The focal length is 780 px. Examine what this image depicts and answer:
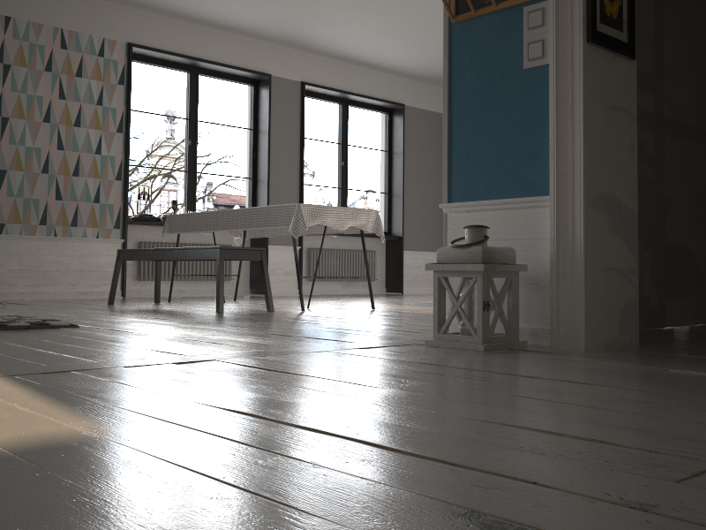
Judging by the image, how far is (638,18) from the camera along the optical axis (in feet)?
13.7

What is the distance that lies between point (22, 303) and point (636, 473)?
6126 millimetres

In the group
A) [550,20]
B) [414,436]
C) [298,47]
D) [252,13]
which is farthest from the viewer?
[298,47]

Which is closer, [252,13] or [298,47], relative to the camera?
[252,13]

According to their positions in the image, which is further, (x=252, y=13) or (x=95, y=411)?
(x=252, y=13)

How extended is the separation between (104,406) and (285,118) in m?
7.98

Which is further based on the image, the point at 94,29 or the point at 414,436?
the point at 94,29

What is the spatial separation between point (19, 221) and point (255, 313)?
3.12 meters

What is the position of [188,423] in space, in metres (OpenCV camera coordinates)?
(-0.31, 0.30, 1.47)

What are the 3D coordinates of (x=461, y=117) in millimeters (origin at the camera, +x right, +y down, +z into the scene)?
(477, -649, 3423)

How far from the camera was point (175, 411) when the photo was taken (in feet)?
5.26

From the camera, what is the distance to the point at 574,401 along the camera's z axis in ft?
5.86

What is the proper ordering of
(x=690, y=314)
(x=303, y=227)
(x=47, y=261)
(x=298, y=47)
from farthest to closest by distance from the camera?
1. (x=298, y=47)
2. (x=47, y=261)
3. (x=303, y=227)
4. (x=690, y=314)

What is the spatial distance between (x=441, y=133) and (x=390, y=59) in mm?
1822

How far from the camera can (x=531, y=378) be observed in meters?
2.18

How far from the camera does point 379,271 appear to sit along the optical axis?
10.8 metres

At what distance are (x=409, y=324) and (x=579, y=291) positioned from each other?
1.52 meters

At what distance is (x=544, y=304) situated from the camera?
10.2 feet

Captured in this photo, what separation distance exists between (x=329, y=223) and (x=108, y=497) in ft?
16.0

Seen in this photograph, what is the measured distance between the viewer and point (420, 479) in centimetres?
110

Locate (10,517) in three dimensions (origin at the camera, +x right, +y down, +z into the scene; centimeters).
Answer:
(-39, 29, 91)

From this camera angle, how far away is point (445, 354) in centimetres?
278

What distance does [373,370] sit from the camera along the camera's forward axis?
2317mm
